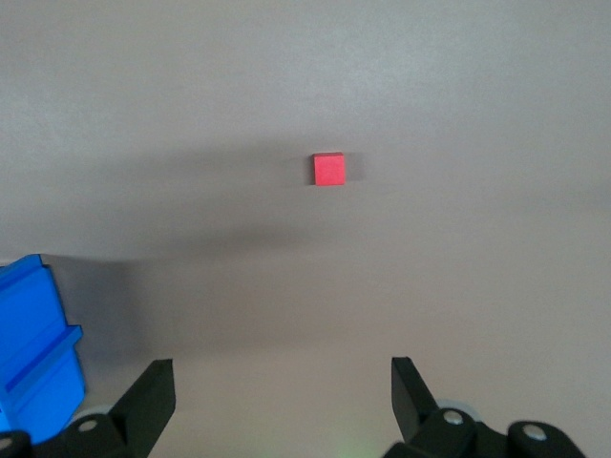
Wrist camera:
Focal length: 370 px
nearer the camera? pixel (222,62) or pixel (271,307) pixel (222,62)
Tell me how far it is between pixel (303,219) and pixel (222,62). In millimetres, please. 215
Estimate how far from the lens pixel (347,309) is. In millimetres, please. 535
